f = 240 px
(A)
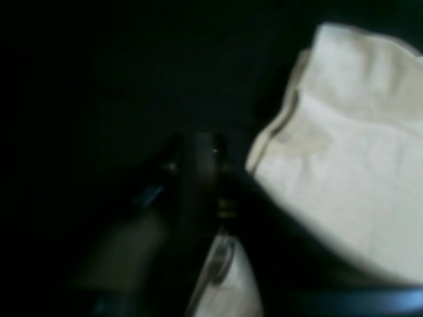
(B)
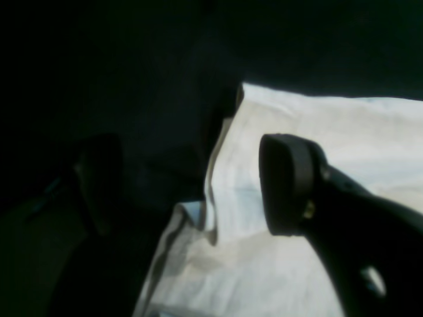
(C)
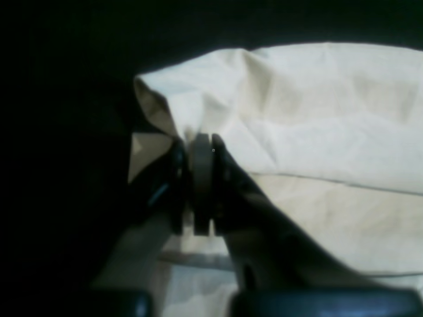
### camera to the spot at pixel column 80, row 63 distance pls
125 mm

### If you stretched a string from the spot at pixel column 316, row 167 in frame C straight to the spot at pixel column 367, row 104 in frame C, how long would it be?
52 mm

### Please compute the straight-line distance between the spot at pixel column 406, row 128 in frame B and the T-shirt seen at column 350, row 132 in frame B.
47 mm

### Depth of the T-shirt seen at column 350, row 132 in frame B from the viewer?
183 mm

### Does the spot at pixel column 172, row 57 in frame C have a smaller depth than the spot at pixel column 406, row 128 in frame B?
yes

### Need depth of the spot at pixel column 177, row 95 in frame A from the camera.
220 mm

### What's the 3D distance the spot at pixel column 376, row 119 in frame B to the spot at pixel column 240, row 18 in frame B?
127 mm

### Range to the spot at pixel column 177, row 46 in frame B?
171 mm

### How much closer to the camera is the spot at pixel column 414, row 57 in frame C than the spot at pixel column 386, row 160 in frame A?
65 mm

